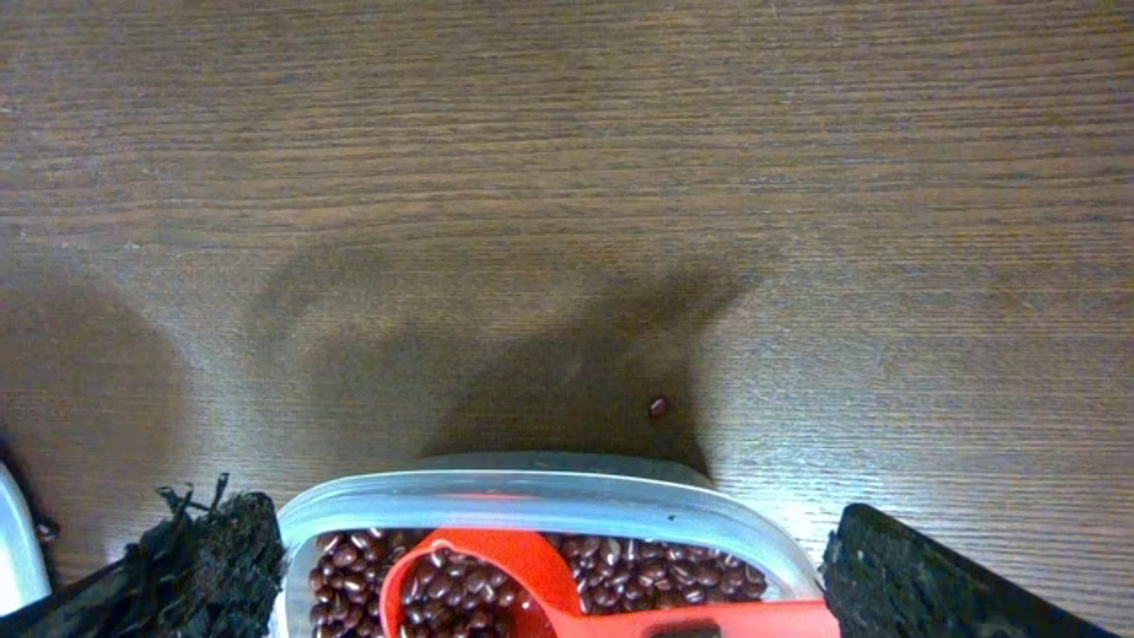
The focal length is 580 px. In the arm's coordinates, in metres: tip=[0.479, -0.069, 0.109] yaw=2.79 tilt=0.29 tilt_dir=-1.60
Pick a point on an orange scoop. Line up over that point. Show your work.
Orange scoop: pixel (518, 550)
Spot straight below the gripper: (593, 366)
Offset right in the picture ≈ -0.017 m
Offset up in the picture ≈ -0.038 m
Picture right, in the arm's axes = (cos(yaw), sin(yaw)) = (cos(2.79), sin(2.79)) = (-0.939, 0.344)
Picture up, in the arm's axes = (-sin(yaw), cos(yaw)) = (-0.344, -0.939)
Move = offset right × picture right + offset up × picture up = -0.017 × (-0.939, 0.344) + (-0.038) × (-0.344, -0.939) = (0.029, 0.030) m
Target = tip + move = (0.479, -0.069) + (0.029, 0.030) = (0.508, -0.039) m
Distance to move = √(0.029² + 0.030²) = 0.042 m
Lined up already (within 0.02 m)? 0.042 ≥ 0.02, so no
